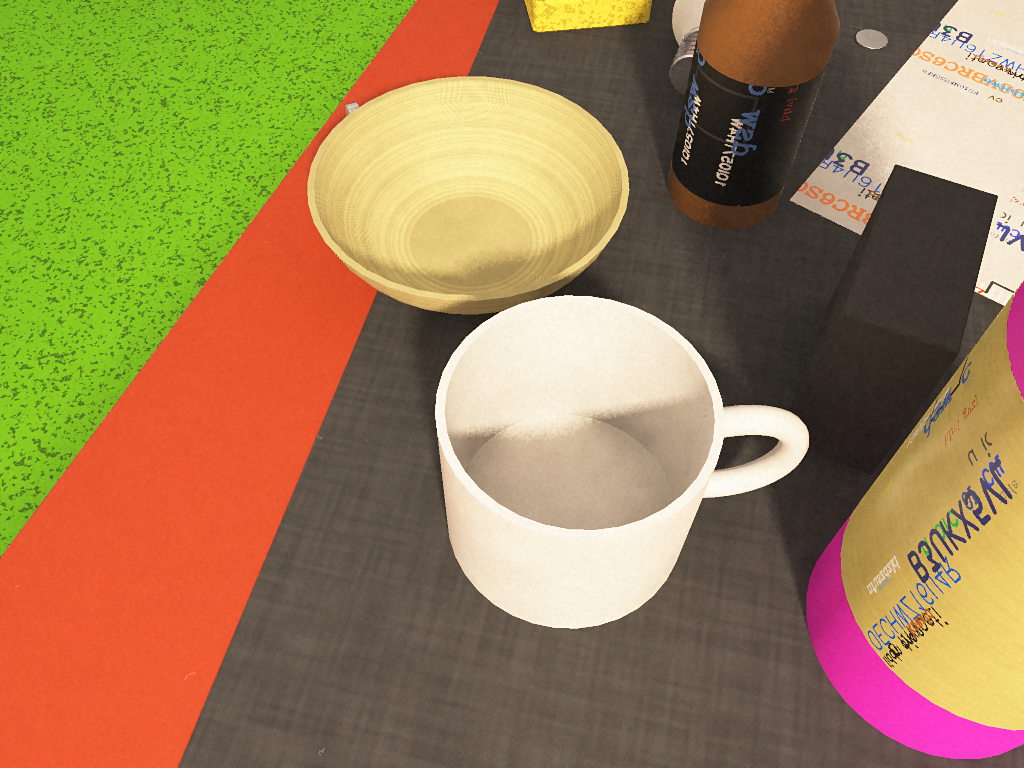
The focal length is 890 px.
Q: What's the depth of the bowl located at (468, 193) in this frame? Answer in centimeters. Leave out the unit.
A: 43.3
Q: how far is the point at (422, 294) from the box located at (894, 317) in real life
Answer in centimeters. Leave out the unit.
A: 17.0
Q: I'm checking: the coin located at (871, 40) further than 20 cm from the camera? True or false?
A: true
